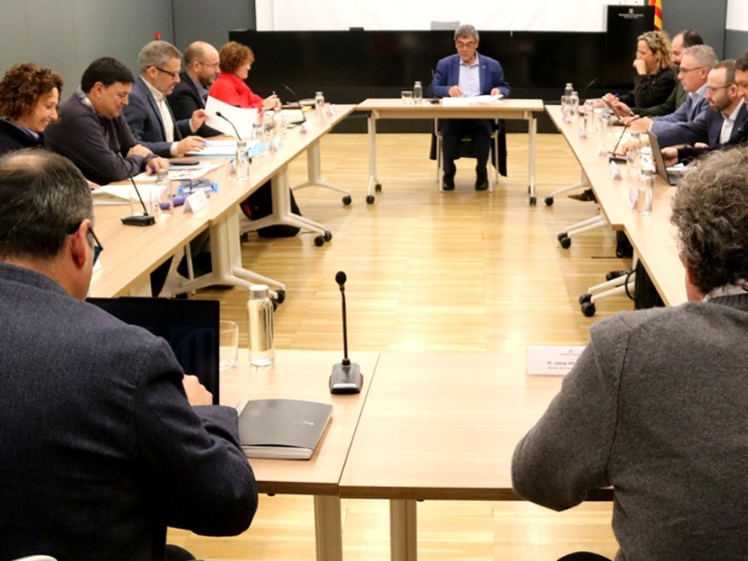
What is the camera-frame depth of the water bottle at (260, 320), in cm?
223.6
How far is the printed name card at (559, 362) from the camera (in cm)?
217.0
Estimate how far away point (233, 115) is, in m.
5.684
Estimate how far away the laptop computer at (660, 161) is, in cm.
434.4
